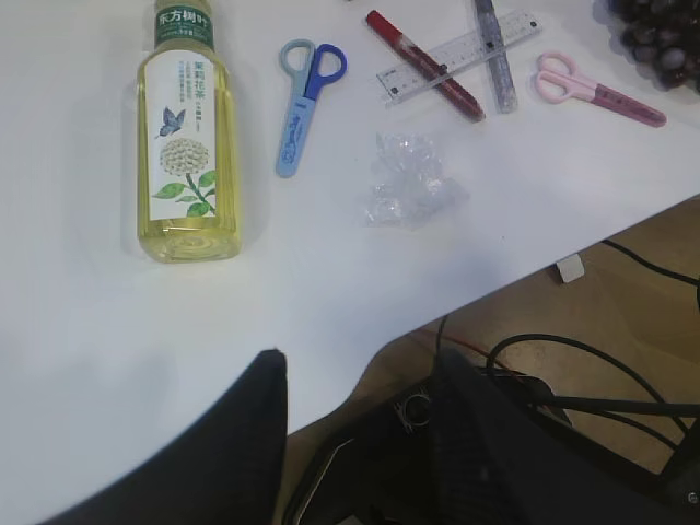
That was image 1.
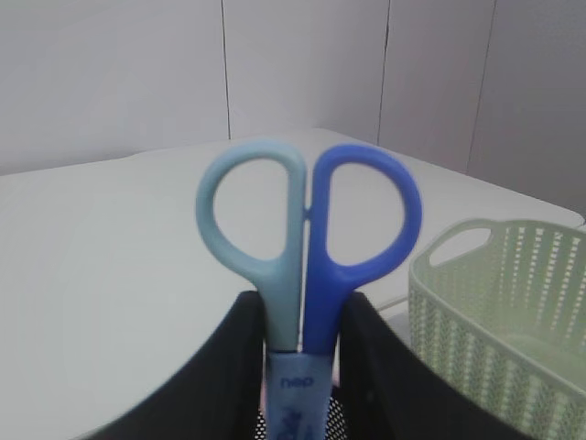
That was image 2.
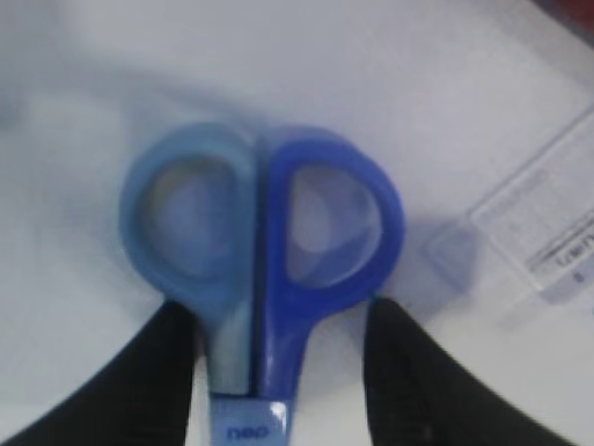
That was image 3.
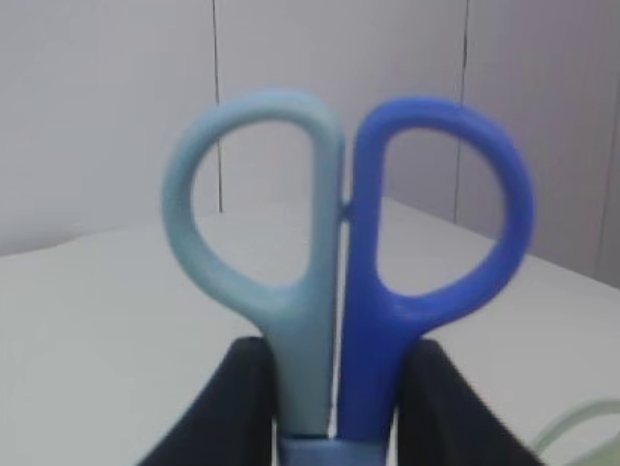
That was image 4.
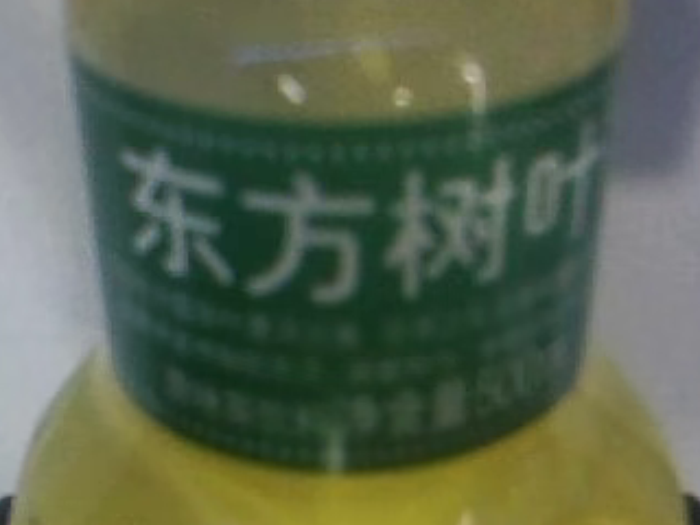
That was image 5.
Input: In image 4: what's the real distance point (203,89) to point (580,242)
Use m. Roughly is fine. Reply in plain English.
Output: It comes to 0.74 metres.
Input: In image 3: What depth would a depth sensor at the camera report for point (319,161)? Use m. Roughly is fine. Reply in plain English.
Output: Looks like 0.10 metres.
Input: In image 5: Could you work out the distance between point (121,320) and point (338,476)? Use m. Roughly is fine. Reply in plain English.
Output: I get 0.02 metres.
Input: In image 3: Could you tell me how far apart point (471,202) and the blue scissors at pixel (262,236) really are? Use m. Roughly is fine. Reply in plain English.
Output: It's about 0.04 metres.
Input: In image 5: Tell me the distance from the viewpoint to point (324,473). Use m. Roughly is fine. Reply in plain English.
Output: 0.08 metres or so.
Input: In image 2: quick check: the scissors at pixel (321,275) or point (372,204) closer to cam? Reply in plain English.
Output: I'd say the scissors at pixel (321,275).
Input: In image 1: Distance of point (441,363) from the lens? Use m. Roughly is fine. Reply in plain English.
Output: Around 0.11 metres.
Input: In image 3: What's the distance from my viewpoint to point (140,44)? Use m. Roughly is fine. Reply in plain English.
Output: It's roughly 0.10 metres from the lens.
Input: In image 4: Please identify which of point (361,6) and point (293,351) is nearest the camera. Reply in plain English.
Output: Point (293,351) sits closer.
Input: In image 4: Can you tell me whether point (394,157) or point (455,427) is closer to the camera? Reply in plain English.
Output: Point (455,427).
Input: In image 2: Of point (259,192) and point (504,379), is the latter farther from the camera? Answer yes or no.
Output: No
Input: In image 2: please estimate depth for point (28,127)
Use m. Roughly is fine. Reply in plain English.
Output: Approximately 0.72 metres.
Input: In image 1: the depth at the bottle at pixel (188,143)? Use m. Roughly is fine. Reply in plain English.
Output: Estimated at 0.33 metres.
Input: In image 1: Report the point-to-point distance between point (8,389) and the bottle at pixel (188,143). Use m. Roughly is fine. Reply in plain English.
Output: Best guess: 0.19 metres.
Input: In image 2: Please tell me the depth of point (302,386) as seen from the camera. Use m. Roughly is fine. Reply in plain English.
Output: Approximately 0.12 metres.
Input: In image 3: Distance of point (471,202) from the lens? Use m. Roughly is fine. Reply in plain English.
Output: Roughly 0.11 metres.
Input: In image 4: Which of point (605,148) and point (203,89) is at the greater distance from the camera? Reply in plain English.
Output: Point (605,148), by depth.
